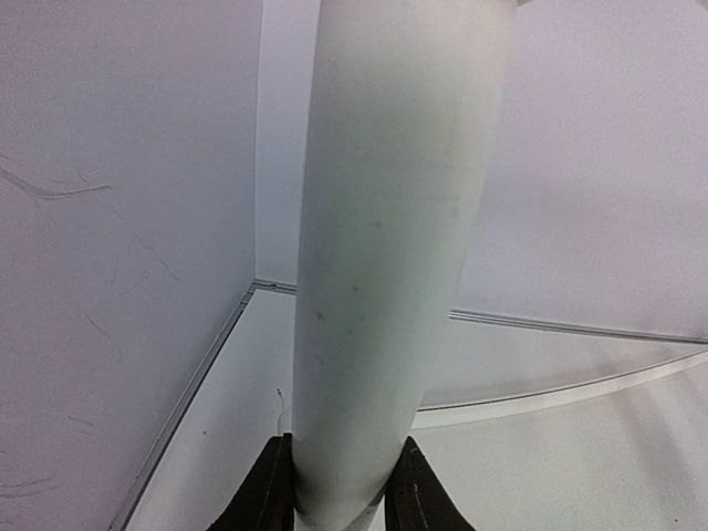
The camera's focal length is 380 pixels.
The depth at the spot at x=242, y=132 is 47.3 cm.
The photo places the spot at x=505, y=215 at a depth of 53.0 cm.
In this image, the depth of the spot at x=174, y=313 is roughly 36.3 cm.
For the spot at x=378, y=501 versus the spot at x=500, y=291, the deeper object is the spot at x=500, y=291.
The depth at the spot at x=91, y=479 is 22.2 cm.
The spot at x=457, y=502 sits 29.7 cm from the camera.
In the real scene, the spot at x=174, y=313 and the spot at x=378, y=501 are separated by 33.9 cm, point to point.
